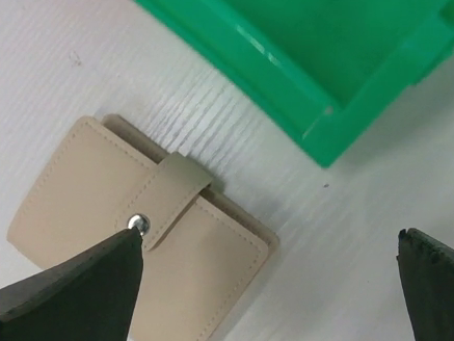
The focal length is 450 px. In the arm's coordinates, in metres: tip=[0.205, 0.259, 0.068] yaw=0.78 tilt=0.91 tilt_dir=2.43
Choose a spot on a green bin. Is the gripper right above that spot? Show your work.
Green bin: at (322, 52)
Where the gripper would land: (283, 224)
Error right in the image ≈ 0.018 m
Error up in the image ≈ 0.079 m
Image right, in the arm's axes = (cos(yaw), sin(yaw)) = (cos(0.78), sin(0.78)) = (0.711, 0.703)
Image up, in the arm's axes = (-sin(yaw), cos(yaw)) = (-0.703, 0.711)
Move = error right × image right + error up × image up = 0.018 × (0.711, 0.703) + 0.079 × (-0.703, 0.711) = (-0.043, 0.069) m
Goal = tip + move = (0.205, 0.259) + (-0.043, 0.069) = (0.162, 0.328) m
Length of the move = √((-0.043)² + 0.069²) = 0.081 m
Lined up (within 0.02 m)? 0.081 ≥ 0.02, so no
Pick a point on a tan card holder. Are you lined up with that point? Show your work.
Tan card holder: at (111, 180)
Where the gripper would land: (283, 224)
Error right in the image ≈ -0.075 m
Error up in the image ≈ 0.021 m
Image right, in the arm's axes = (cos(yaw), sin(yaw)) = (cos(0.78), sin(0.78)) = (0.711, 0.703)
Image up, in the arm's axes = (-sin(yaw), cos(yaw)) = (-0.703, 0.711)
Move = error right × image right + error up × image up = -0.075 × (0.711, 0.703) + 0.021 × (-0.703, 0.711) = (-0.068, -0.038) m
Goal = tip + move = (0.205, 0.259) + (-0.068, -0.038) = (0.137, 0.221) m
Length of the move = √((-0.068)² + (-0.038)²) = 0.078 m
Lined up (within 0.02 m)? 0.078 ≥ 0.02, so no
